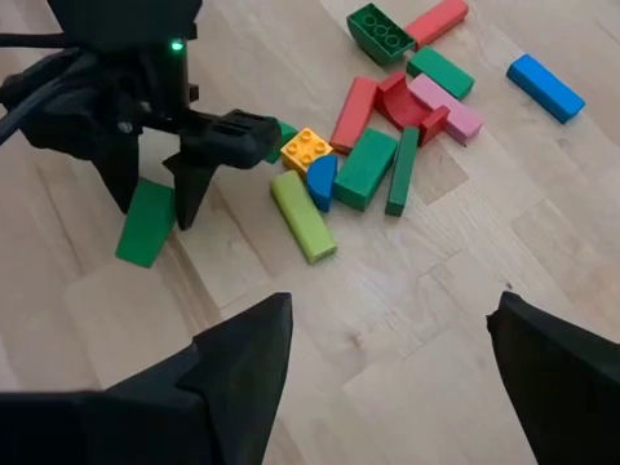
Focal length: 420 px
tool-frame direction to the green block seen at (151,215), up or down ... down
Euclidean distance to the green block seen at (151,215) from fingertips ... 0.278 m
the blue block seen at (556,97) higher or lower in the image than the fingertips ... higher
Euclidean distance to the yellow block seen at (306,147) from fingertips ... 0.262 m
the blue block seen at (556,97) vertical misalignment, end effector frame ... up: 0.040 m
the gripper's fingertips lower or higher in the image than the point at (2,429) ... higher
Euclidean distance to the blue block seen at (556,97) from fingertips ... 0.360 m
